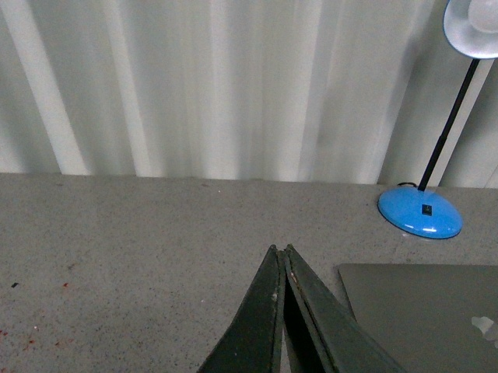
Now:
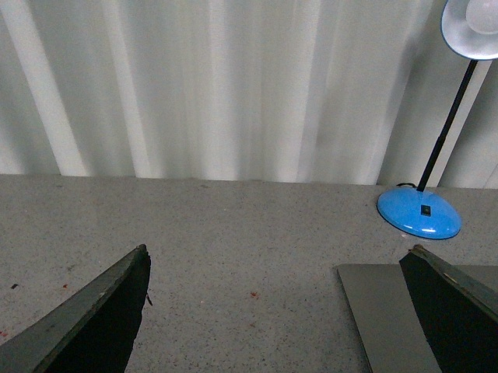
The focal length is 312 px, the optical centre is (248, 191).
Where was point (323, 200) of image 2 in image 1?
[323, 200]
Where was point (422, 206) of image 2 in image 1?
[423, 205]
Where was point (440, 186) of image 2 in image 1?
[441, 185]
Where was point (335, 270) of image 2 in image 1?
[336, 270]
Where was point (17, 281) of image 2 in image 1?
[17, 280]
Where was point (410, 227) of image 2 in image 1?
[411, 226]
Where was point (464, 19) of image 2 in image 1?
[466, 17]
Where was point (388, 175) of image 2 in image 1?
[389, 174]
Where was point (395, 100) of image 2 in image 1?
[396, 100]
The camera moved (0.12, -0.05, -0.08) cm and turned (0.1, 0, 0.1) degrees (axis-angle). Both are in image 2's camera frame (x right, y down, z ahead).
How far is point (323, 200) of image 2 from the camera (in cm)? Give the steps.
In image 1: (323, 200)
Lens distortion: small
Without the rotation = (323, 200) rotated by (-0.1, 0, -0.1) degrees = (323, 200)
Disparity in x = 323 - 323 = 0 px, too small to triangulate
Depth by eye: about 57.8 cm
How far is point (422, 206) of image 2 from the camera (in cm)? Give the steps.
In image 1: (423, 205)
Lens distortion: small
Without the rotation = (423, 205) rotated by (-0.1, 0, -0.1) degrees = (423, 205)
Disparity in x = 423 - 422 = 1 px, too small to triangulate
Depth by eye: about 51.9 cm
